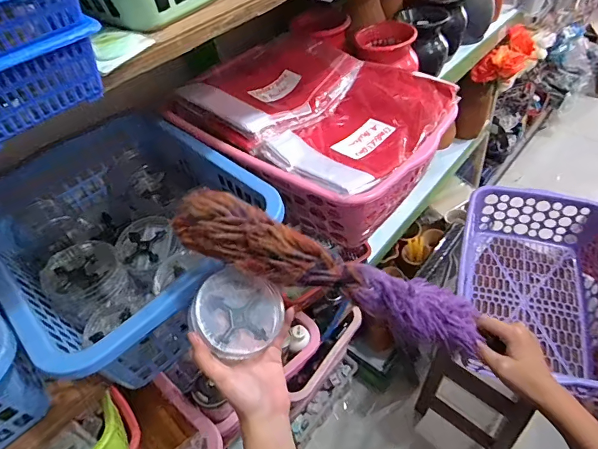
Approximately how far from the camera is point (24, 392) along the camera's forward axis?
50.9 centimetres

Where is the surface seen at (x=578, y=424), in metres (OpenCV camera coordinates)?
(0.308, 0.220, 0.418)

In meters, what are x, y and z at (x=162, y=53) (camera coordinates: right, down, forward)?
(-0.130, -0.167, 0.408)

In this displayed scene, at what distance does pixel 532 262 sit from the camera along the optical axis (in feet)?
3.125

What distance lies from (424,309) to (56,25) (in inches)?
16.21

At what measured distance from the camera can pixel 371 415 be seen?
4.762 ft

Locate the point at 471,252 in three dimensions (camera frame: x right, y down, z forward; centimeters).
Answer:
(44.2, 7.0, 99.0)

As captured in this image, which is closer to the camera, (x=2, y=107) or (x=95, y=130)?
(x=2, y=107)

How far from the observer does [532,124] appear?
7.180ft

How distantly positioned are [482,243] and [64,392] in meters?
0.901

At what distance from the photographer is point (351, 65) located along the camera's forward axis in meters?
0.723

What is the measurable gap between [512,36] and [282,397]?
1.220 m

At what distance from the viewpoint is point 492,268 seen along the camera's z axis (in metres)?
0.957

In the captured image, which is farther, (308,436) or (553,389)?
(308,436)

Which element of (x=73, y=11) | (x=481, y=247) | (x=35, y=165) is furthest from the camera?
(x=481, y=247)

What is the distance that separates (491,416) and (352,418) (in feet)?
1.569

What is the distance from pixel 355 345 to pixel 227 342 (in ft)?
3.715

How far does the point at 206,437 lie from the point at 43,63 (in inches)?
22.19

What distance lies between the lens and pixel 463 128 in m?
1.352

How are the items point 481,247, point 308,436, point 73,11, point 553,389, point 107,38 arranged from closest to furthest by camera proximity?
point 73,11, point 107,38, point 553,389, point 481,247, point 308,436

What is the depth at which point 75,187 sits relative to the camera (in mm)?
734

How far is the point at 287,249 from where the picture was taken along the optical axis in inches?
16.23

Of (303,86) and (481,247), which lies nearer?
(303,86)
